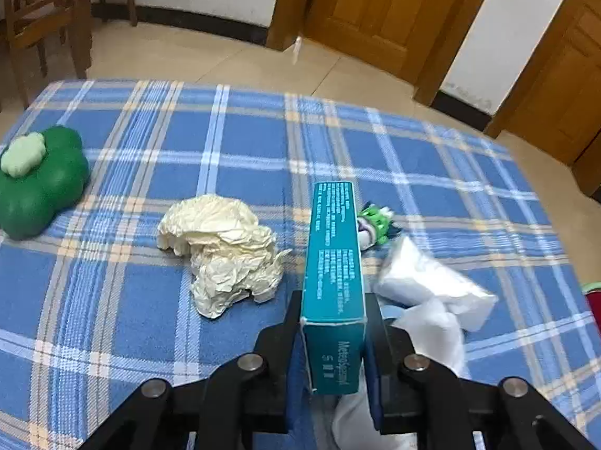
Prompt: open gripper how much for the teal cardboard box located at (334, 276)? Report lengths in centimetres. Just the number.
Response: 2.0

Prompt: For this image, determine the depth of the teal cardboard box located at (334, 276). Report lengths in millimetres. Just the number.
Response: 107

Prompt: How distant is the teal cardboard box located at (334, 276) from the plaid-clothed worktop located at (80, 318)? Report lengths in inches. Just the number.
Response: 5.6

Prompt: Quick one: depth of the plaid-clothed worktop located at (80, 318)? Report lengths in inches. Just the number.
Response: 5.0

